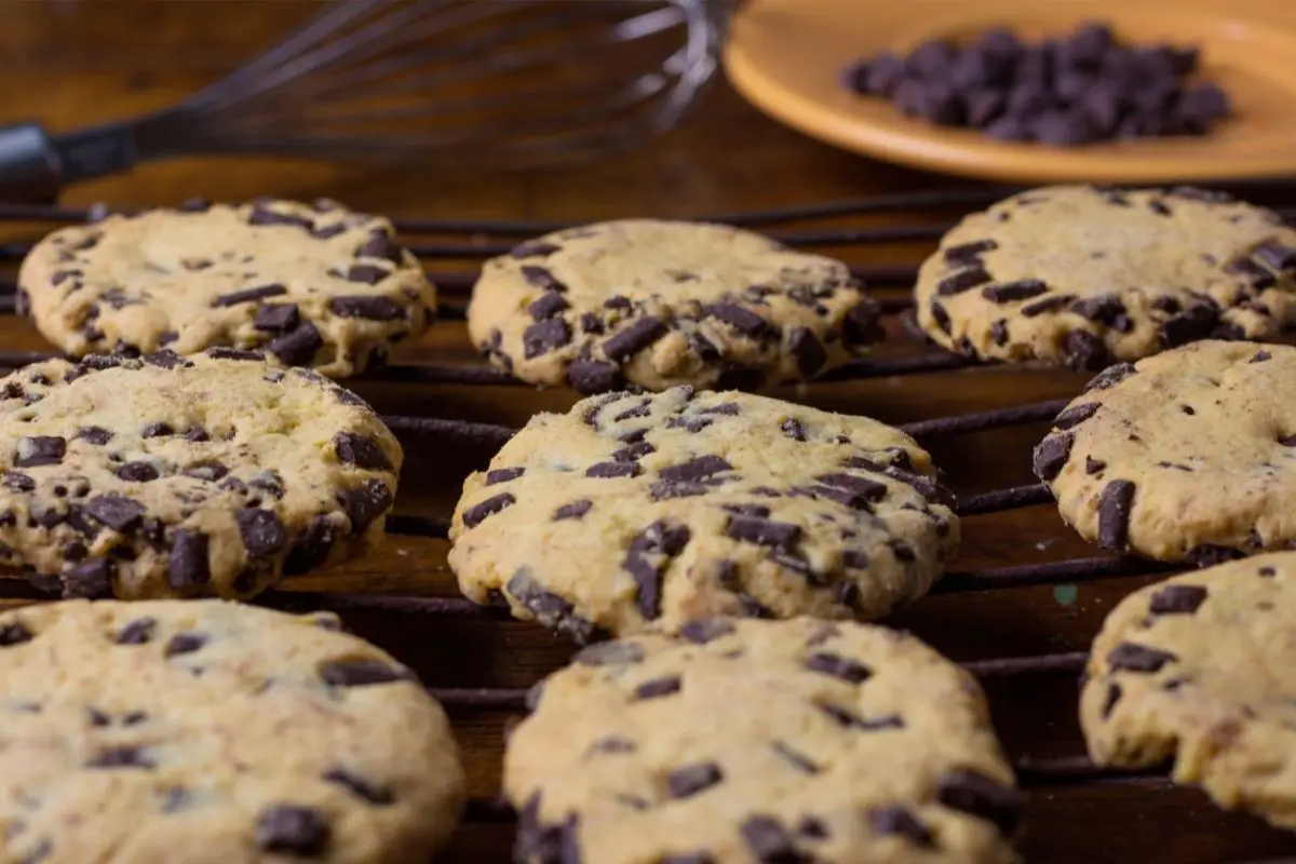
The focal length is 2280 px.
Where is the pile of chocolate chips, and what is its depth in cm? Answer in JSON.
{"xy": [1049, 89], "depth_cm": 53.5}
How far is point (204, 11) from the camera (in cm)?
68.6
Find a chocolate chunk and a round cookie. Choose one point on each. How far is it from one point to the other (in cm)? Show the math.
Chocolate chunk: at (362, 673), depth: about 31.0 cm
Round cookie: at (699, 515), depth: about 33.4 cm
Gap in the image plane: about 5.1 cm
Depth gap = 33.4 - 31.0 = 2.4 cm
Distance = sqrt(gap in the image plane^2 + depth gap^2) = sqrt(5.1^2 + 2.4^2) = 5.6 cm
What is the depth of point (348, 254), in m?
0.416
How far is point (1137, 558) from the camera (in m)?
0.343
